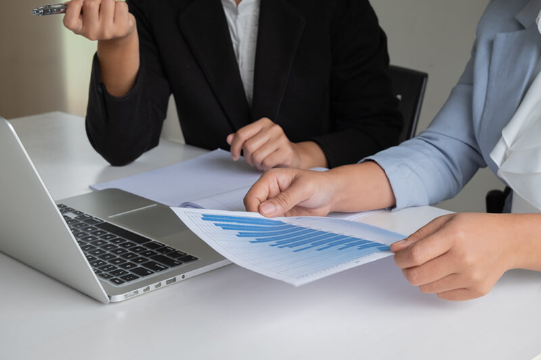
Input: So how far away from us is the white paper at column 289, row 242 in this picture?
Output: 119.0 centimetres
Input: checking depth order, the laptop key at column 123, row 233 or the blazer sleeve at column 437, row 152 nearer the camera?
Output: the laptop key
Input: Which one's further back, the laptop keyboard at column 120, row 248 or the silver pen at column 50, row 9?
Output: the silver pen
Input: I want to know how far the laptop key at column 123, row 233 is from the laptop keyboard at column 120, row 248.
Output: 5.5 centimetres
